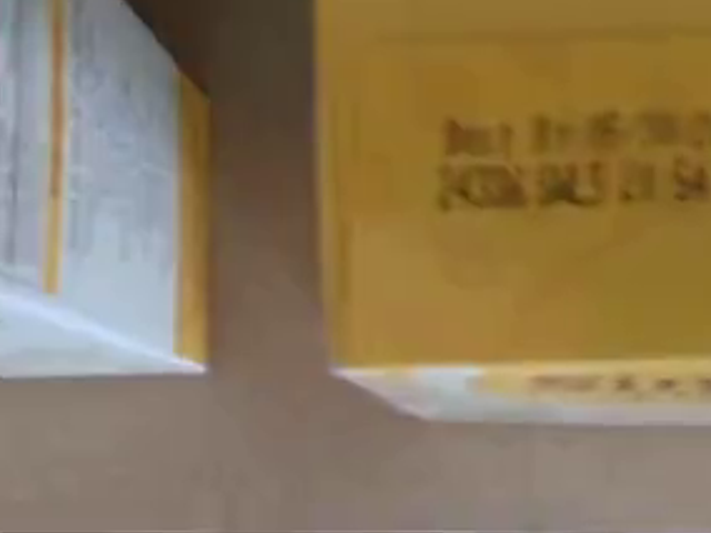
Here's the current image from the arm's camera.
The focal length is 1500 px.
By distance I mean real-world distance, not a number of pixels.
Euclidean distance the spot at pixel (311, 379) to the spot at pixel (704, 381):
134 mm
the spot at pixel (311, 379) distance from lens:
282 mm
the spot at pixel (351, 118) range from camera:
148 mm
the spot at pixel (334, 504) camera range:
278 mm
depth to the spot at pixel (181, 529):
281 mm
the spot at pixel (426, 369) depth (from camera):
147 mm
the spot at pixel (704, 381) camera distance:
155 mm
